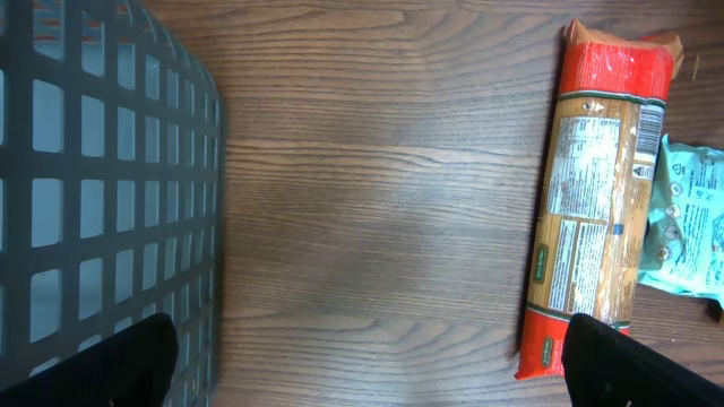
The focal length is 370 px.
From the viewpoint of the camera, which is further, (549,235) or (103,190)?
(549,235)

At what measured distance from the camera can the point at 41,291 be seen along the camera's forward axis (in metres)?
0.151

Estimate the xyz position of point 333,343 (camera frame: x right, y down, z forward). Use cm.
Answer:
(-3.0, 13.4, 35.7)

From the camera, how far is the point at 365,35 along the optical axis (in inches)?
13.35

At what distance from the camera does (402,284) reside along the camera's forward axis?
13.69 inches

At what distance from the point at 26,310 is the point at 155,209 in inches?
3.93

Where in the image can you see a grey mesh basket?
(92, 170)

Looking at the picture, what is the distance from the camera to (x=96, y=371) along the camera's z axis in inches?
2.71

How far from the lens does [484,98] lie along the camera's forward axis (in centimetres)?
33.3

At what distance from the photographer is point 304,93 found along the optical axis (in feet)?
1.139

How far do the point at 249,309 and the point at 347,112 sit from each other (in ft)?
0.705

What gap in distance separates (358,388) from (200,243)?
0.664 feet

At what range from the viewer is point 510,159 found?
333mm

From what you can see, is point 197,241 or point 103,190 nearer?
point 103,190

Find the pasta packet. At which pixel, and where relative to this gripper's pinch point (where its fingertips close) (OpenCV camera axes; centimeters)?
[594,192], offset (18.5, -4.3, 19.7)

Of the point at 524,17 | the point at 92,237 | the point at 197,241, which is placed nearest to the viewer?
the point at 92,237

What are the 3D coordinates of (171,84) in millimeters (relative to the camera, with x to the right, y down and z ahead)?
(-131, -82, 248)

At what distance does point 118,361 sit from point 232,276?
0.992 feet

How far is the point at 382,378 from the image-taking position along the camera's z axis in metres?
0.354
